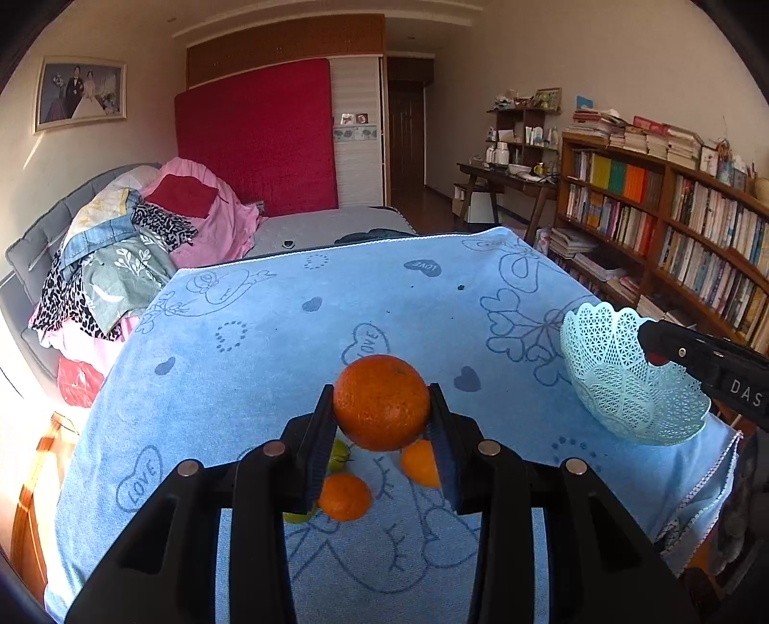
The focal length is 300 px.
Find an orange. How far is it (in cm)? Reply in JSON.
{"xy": [380, 395], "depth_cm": 9.8}
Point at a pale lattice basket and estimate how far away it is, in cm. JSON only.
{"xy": [599, 360], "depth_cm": 29.1}
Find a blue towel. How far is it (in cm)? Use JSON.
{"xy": [236, 349], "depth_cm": 34.8}
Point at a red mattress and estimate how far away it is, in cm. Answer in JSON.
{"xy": [260, 126], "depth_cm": 240.5}
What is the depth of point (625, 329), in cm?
28.7
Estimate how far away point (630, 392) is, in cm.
24.2
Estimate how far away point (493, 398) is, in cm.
28.5
